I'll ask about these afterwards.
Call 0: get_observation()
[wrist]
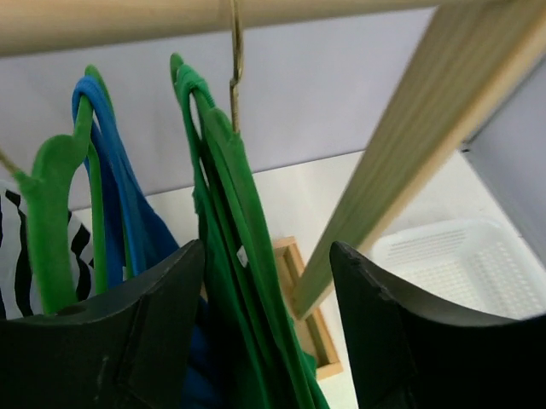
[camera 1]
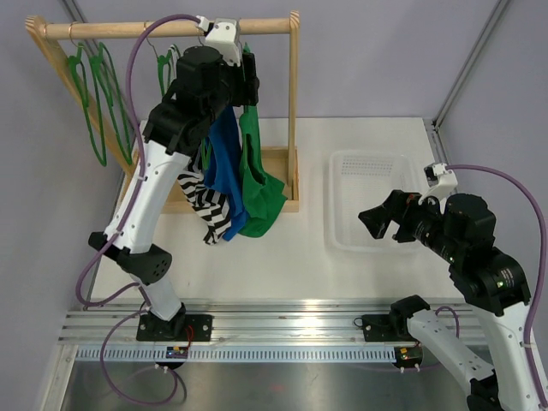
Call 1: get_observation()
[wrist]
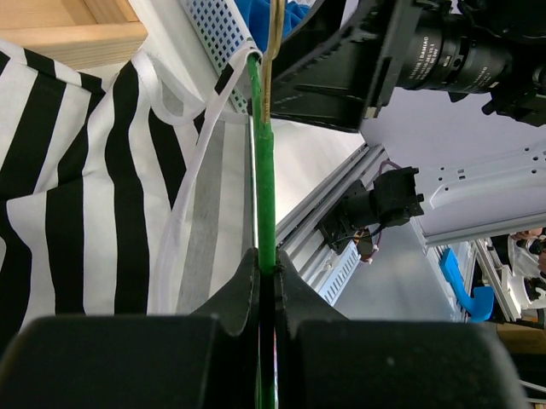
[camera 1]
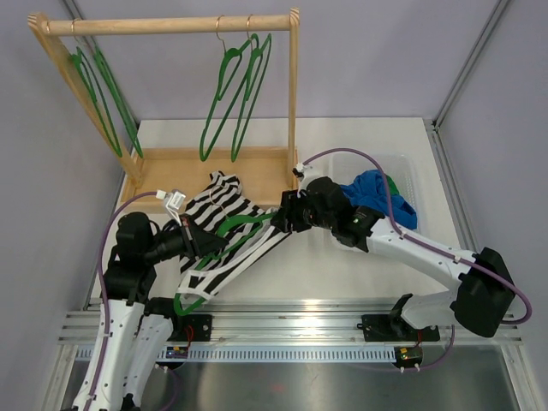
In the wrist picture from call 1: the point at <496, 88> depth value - 27.0 cm
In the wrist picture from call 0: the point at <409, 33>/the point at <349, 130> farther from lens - The point at <349, 130>
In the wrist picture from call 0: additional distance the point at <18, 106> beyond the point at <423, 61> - 26.7 cm
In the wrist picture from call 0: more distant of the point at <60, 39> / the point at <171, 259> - The point at <171, 259>
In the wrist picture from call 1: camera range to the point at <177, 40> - 45.2 cm
